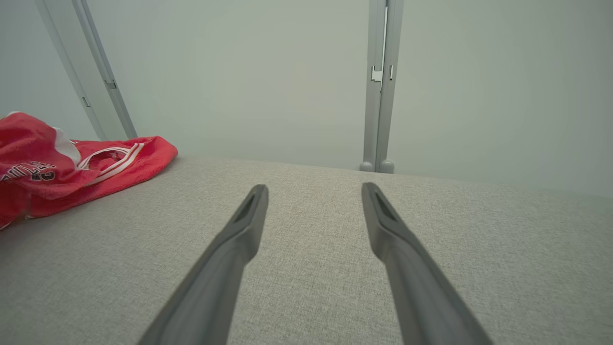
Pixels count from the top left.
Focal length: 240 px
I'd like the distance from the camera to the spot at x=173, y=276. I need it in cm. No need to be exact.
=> 22
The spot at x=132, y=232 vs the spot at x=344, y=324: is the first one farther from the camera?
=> yes
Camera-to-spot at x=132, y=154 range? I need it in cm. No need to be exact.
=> 42
